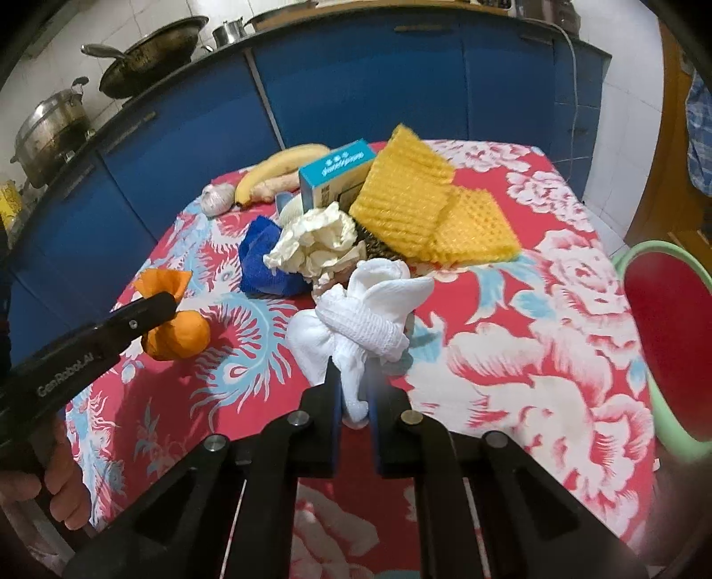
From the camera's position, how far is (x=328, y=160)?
156 millimetres

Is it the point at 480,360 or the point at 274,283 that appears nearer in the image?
the point at 480,360

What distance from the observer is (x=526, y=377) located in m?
0.128

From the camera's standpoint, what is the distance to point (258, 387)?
163 mm

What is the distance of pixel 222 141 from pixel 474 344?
1.881ft

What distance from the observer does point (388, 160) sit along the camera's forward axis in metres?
0.157

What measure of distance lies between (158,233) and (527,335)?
0.725 m

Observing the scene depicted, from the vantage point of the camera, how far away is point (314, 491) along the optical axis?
11.6 cm

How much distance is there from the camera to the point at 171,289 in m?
0.152

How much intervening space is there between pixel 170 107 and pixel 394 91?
0.472 metres

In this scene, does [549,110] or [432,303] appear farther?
[549,110]

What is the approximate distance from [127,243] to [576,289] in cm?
81.1

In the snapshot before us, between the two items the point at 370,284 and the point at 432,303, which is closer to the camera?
the point at 370,284

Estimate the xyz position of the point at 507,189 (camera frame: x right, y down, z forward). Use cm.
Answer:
(15.9, -10.9, 23.6)

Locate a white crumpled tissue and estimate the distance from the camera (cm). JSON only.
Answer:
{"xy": [370, 312], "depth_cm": 12.3}

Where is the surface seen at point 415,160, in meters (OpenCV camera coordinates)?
(0.041, -0.090, 0.165)

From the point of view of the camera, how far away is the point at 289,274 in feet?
0.583

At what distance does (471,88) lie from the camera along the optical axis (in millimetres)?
489
